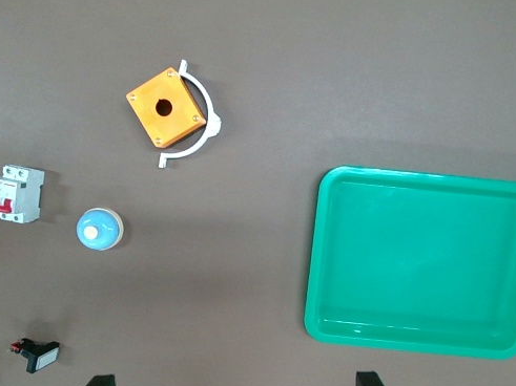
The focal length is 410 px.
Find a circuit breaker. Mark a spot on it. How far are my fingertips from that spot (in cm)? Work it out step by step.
Where the fingertips would meet: at (236, 380), depth ≈ 16.4 cm
Circuit breaker: at (15, 193), depth ≈ 54.8 cm
Forward = object depth - fingertip depth = 54.8 - 16.4 = 38.4 cm
Right of the fingertips ≈ -32.6 cm
Down from the fingertips ≈ -11.3 cm
Distance = √(forward² + right² + down²) = √(38.4² + (-32.6)² + (-11.3)²) = 51.6 cm
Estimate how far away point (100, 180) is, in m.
0.61
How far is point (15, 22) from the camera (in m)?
0.57
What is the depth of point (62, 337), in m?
0.65
